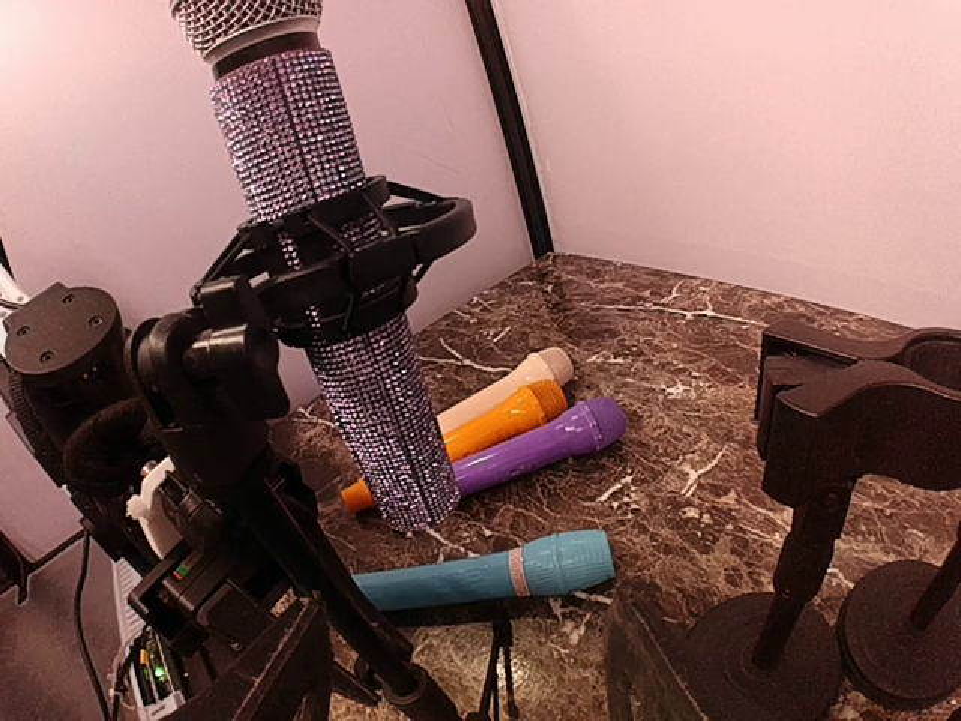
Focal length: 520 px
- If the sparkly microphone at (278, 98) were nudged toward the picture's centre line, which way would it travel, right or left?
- Right.
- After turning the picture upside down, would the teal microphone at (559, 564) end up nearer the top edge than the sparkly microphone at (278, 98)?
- Yes.
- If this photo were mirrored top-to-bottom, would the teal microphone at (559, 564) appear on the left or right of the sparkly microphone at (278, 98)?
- Right.
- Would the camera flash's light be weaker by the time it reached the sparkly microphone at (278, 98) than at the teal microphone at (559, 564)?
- No.
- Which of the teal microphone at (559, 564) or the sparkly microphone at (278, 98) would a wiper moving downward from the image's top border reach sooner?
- The sparkly microphone.
